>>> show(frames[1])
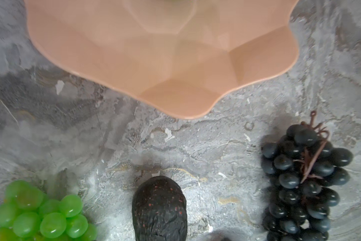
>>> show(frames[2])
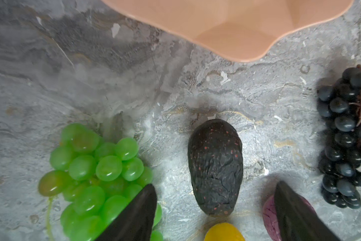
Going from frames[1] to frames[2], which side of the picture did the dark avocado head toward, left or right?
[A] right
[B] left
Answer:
A
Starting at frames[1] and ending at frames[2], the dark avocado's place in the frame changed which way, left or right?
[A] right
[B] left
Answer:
A
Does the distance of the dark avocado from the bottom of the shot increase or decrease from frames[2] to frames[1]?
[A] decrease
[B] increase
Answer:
A
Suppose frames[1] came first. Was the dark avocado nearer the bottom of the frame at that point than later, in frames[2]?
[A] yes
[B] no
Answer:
A
